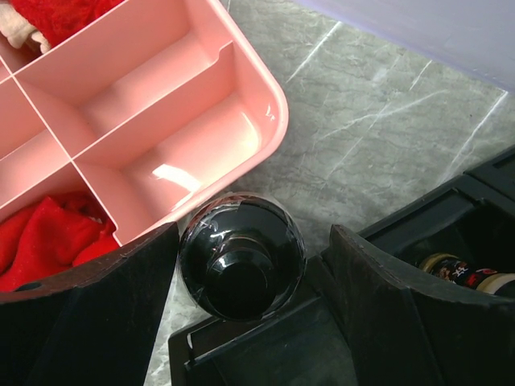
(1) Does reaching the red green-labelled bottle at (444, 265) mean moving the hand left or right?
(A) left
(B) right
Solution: B
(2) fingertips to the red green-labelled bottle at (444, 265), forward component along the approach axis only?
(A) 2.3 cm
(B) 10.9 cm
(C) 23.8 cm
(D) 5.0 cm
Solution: A
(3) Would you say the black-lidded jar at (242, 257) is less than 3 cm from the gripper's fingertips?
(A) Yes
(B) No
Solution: B
